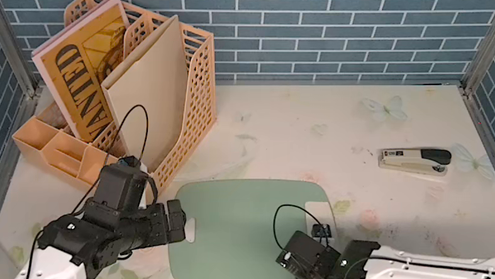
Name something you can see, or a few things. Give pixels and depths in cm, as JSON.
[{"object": "peach plastic file organizer", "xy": [88, 0], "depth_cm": 104.8}, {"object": "yellow wanted poster book", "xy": [74, 62], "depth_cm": 92.4}]
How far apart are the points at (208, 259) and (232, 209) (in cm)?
12.7
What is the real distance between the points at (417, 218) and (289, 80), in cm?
48.5
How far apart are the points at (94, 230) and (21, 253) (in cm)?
45.2
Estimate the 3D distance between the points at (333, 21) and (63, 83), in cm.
63.6
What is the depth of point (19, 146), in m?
1.01
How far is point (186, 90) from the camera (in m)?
0.94
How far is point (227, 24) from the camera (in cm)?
112.5
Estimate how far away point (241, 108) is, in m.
1.19
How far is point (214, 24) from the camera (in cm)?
112.6
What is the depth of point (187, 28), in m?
0.97
